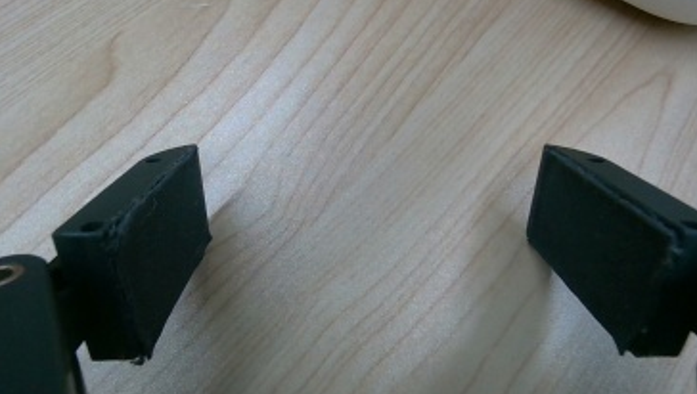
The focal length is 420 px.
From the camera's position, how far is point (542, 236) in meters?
0.107

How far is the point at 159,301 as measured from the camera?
8.1 cm

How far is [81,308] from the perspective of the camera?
2.77 inches

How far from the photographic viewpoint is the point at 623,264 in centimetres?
8.0

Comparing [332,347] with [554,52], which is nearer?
[332,347]

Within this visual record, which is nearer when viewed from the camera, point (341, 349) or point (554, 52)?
point (341, 349)

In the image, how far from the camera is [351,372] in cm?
12.1

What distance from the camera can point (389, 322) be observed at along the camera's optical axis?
12.5cm

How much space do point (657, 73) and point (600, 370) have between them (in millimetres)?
113

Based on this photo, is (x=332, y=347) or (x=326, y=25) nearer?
(x=332, y=347)

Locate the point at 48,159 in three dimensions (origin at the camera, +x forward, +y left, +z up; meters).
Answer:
(0.134, 0.099, 0.012)

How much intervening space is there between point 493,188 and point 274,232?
74 millimetres

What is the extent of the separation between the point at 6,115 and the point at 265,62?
8.9 centimetres

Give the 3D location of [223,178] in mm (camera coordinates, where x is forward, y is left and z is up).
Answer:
(136, 41, 6)

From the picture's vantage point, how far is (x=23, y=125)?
0.137m

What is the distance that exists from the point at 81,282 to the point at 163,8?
124 millimetres

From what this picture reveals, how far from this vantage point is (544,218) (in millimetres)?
105

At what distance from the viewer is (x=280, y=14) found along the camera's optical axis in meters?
0.156

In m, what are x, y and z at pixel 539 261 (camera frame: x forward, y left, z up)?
(0.133, -0.061, -0.020)

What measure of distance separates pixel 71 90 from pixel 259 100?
6.5 centimetres
